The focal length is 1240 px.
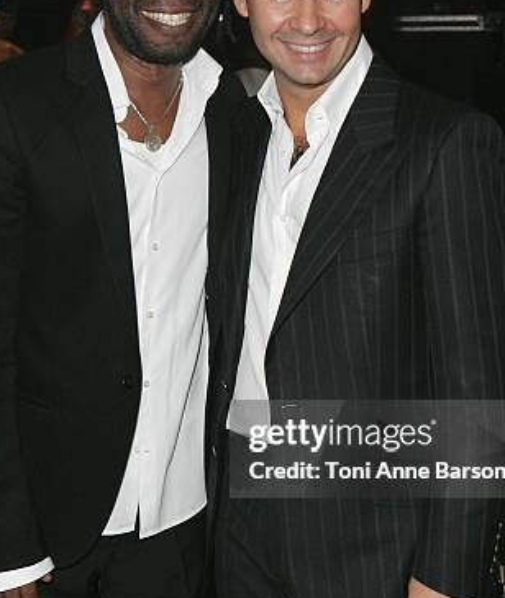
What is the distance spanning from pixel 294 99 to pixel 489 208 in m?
0.36

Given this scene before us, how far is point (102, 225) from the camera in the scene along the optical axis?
179 cm

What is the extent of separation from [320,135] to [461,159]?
0.77ft

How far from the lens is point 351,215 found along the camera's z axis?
1.69 metres

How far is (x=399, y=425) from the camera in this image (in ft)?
5.73

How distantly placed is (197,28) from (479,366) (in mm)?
650

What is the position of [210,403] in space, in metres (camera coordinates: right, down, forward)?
(-0.06, 0.16, 1.92)

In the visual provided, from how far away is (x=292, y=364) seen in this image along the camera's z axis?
175 centimetres

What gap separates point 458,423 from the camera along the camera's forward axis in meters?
1.70

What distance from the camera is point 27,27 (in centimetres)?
1361

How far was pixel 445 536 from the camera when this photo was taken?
1693 millimetres

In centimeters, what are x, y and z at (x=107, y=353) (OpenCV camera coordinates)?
(-21, 8, 183)

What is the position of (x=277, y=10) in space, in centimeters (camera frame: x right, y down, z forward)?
(4, -41, 177)

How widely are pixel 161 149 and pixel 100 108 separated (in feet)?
0.37

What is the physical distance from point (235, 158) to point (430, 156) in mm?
397

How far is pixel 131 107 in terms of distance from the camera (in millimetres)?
1881

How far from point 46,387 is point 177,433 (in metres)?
0.22

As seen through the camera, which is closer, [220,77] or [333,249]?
[333,249]

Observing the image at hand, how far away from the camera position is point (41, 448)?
1892 millimetres
